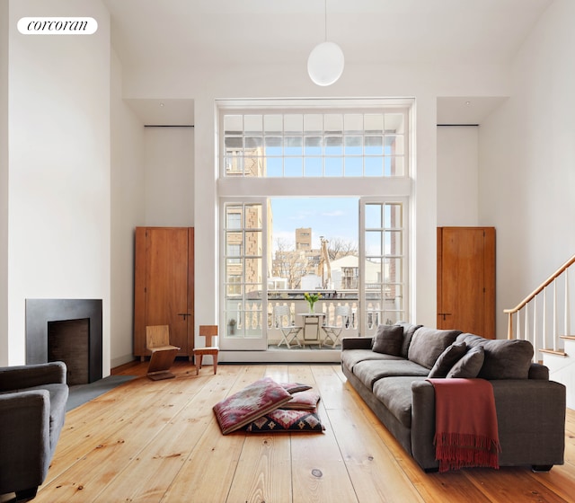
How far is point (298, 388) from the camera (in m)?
5.117
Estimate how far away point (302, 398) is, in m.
4.434
